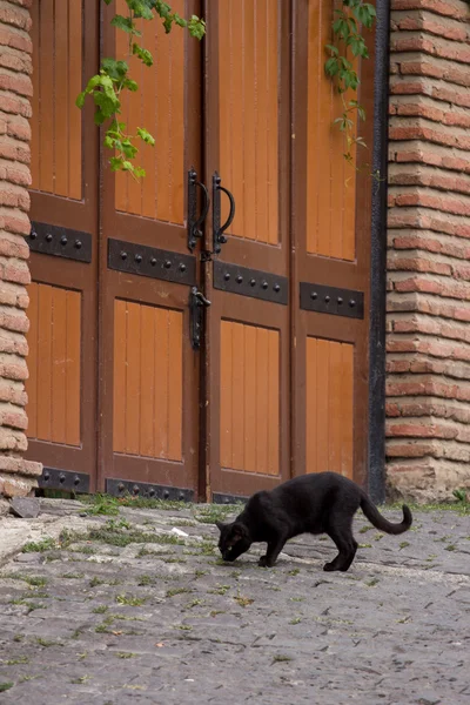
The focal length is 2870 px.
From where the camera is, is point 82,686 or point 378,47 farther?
point 378,47

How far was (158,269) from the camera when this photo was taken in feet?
56.0

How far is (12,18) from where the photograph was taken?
15368 mm

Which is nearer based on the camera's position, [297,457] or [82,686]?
[82,686]

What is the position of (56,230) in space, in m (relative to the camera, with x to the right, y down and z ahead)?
(-1.01, -0.69, 16.24)

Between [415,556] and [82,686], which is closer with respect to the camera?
[82,686]

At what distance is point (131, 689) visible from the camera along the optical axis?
9.54 m

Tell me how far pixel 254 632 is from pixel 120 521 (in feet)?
11.3

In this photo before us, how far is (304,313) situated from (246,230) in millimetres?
769

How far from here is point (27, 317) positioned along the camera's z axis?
15.8 metres

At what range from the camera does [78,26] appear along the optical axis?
1647 centimetres

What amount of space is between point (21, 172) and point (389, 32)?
4.14 meters

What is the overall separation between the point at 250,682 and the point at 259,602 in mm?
2160

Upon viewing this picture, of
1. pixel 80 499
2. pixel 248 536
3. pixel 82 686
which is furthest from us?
pixel 80 499

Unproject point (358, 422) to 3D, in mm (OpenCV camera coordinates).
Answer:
(803, 453, 18604)

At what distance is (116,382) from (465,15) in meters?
3.97

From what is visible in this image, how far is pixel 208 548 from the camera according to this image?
13.7m

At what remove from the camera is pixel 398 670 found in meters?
10.2

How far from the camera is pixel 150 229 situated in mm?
17041

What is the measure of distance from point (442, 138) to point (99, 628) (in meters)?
8.33

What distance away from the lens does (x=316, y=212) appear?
18411mm

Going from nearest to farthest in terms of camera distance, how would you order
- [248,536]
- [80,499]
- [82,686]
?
[82,686] → [248,536] → [80,499]

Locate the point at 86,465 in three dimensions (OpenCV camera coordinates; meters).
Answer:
(-0.84, 0.64, 16.32)
